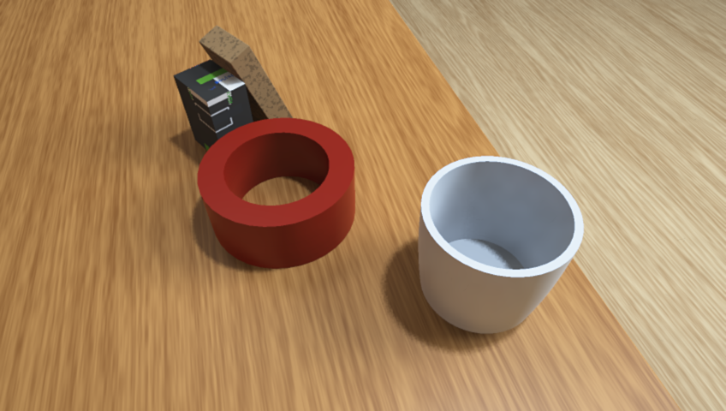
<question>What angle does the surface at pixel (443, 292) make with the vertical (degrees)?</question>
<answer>approximately 5°</answer>
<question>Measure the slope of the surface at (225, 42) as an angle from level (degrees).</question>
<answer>approximately 20°</answer>
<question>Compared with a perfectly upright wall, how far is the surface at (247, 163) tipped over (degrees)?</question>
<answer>approximately 0°</answer>
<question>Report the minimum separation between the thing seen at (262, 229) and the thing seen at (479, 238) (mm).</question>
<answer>approximately 56 millimeters</answer>
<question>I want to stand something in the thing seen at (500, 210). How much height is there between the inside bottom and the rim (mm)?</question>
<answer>approximately 74 millimeters</answer>
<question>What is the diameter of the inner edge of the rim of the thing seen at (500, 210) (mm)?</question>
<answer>approximately 84 millimeters</answer>
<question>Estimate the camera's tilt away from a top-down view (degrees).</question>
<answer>approximately 42°</answer>
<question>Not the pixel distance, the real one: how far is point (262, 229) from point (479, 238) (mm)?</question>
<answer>approximately 160 millimeters</answer>
